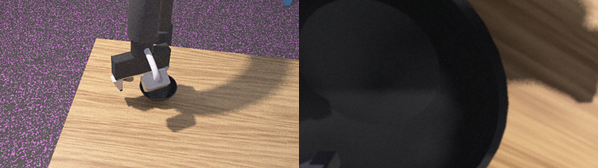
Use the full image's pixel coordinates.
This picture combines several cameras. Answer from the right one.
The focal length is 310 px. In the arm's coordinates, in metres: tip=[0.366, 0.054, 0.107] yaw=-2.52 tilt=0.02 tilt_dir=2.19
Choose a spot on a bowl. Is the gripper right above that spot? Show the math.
Bowl: at (368, 69)
Where the gripper would land: (481, 114)
Error right in the image ≈ -0.045 m
Error up in the image ≈ 0.025 m
Image right, in the arm's axes = (cos(yaw), sin(yaw)) = (cos(-2.52), sin(-2.52)) = (-0.813, -0.582)
Image up, in the arm's axes = (-sin(yaw), cos(yaw)) = (0.582, -0.813)
Move = error right × image right + error up × image up = -0.045 × (-0.813, -0.582) + 0.025 × (0.582, -0.813) = (0.051, 0.006) m
New position = tip + move = (0.366, 0.054) + (0.051, 0.006) = (0.417, 0.060) m
Length of the move = √(0.051² + 0.006²) = 0.051 m
Lined up (within 0.02 m)? 0.051 ≥ 0.02, so no
